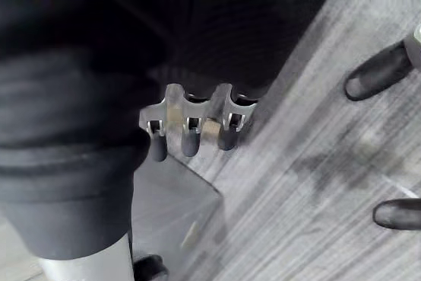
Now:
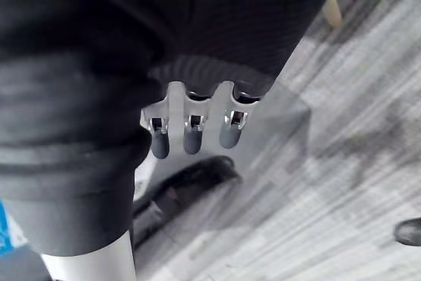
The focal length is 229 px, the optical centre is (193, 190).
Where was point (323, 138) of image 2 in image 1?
[237, 215]
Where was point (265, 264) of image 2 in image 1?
out of view
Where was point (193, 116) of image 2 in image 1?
on the gripper
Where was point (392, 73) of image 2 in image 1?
[274, 168]
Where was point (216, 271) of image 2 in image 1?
out of view
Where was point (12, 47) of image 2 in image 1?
on the gripper
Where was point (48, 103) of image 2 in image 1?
on the gripper
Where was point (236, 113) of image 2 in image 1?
on the gripper
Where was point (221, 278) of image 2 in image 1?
out of view
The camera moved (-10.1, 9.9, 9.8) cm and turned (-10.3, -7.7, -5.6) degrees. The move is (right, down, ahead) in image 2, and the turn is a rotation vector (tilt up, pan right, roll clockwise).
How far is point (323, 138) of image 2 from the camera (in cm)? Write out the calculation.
Match in image 1: (237, 215)
Lens distortion: small
Corrected for the turn = (237, 215) rotated by (10.3, 7.7, 5.6) degrees = (269, 180)
Parallax in x = 269 − 323 = -54 px
Pixels from centre = 269 − 193 = 76 px
Depth = (focal length × move right − pixels from centre × move ahead) ÷ parallax = (229 × (-10.1) − 76 × 9.8) ÷ (-54) = (-2312.9 − 744.8) ÷ (-54) = -3057.7 ÷ (-54) = 56.6 cm
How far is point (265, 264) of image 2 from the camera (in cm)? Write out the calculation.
Match in image 1: out of view, so can't triangulate
Estimated depth ≈ 79.3 cm
